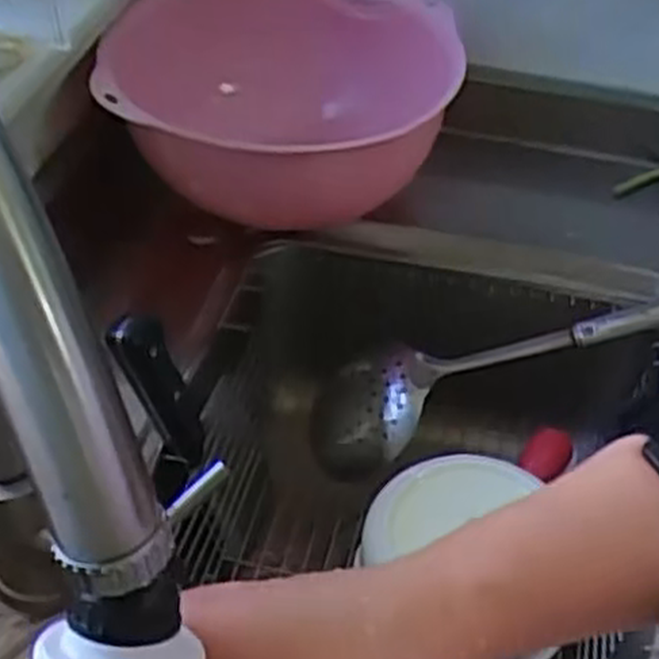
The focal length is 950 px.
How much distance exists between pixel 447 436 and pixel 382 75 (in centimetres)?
28.9

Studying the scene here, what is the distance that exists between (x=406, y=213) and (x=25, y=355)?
61.2cm

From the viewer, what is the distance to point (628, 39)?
2.358ft

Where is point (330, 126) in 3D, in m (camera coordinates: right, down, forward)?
(0.001, -0.160, 0.762)

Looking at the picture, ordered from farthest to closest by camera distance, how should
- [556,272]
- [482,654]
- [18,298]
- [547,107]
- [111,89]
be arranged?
[547,107], [556,272], [111,89], [482,654], [18,298]

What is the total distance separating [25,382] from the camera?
0.19 meters

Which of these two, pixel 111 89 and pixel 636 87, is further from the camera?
pixel 636 87

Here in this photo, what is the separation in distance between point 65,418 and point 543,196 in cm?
64.7

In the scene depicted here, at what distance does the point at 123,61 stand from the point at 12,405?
526mm

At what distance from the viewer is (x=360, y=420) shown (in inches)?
26.71

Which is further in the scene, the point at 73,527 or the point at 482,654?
the point at 482,654

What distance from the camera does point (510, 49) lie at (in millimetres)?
740

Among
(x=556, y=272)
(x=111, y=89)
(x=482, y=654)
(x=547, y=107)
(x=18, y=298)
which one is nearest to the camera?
(x=18, y=298)

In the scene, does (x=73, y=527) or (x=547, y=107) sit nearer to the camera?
(x=73, y=527)

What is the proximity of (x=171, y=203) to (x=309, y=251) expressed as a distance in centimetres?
10.5

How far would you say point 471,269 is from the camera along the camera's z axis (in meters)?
0.70

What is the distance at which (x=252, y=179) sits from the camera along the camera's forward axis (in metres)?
0.61

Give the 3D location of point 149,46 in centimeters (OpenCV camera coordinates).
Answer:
(-12.5, -19.6, 67.7)

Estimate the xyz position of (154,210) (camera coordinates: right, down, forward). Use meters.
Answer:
(-0.125, -0.085, 0.690)

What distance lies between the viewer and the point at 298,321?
2.543ft

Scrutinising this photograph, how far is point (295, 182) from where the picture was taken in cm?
61.3

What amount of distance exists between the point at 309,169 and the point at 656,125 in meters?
0.33

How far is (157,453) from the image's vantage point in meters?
0.58
